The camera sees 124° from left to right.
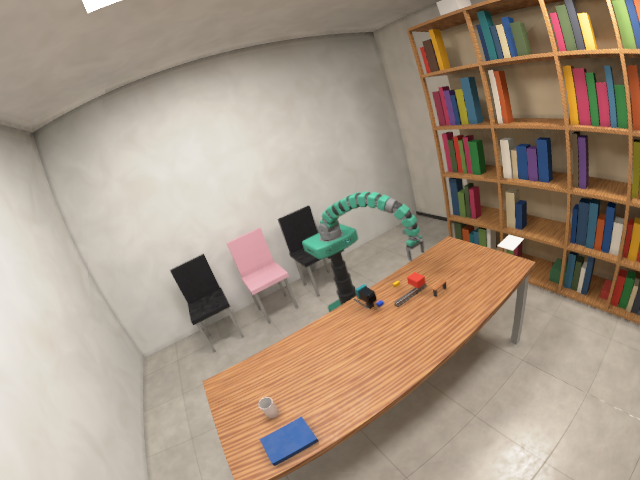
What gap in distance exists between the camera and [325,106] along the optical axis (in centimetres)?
353.3

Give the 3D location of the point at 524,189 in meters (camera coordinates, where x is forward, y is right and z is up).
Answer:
(2.485, 2.079, 0.513)

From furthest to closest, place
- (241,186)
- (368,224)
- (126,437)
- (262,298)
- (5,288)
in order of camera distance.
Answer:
1. (368,224)
2. (262,298)
3. (241,186)
4. (126,437)
5. (5,288)

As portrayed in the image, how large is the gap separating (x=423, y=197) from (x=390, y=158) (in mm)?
821

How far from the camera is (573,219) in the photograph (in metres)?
1.81

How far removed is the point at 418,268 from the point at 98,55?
9.502 ft

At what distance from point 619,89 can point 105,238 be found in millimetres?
4725

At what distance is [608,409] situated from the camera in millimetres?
1023

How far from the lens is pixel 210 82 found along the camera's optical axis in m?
2.81

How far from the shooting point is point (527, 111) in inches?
82.00

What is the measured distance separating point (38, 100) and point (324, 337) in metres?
2.95

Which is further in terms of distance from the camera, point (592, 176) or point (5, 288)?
point (592, 176)

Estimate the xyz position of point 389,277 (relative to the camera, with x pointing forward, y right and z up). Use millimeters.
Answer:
(2019, 485, -262)

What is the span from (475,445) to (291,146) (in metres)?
3.45

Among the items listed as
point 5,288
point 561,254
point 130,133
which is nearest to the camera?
point 5,288

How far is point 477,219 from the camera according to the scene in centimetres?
281.6

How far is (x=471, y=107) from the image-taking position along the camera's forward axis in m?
2.28

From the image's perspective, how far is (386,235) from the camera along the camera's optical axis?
14.254 feet

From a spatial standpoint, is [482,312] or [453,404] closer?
[482,312]

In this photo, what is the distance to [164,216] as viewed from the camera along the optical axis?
292.8cm

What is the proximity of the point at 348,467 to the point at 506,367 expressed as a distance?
1.32m

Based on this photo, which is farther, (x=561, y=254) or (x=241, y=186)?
(x=241, y=186)

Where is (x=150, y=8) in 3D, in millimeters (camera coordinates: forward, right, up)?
(1259, -1083, 1479)
